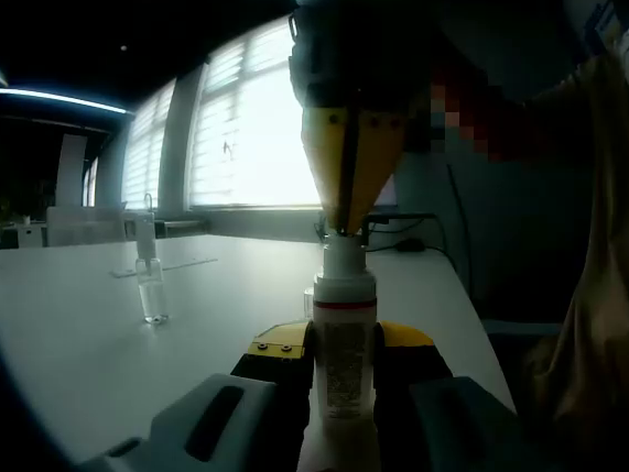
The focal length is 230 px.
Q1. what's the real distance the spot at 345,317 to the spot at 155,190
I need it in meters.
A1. approximately 2.92 m

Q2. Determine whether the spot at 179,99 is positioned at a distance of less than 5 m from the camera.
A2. yep

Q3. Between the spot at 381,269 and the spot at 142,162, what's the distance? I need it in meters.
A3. approximately 3.39 m

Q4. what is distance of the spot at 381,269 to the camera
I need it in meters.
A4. approximately 0.48 m

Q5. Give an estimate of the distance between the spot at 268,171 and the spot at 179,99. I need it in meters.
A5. approximately 1.79 m

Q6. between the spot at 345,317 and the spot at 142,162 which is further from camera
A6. the spot at 142,162

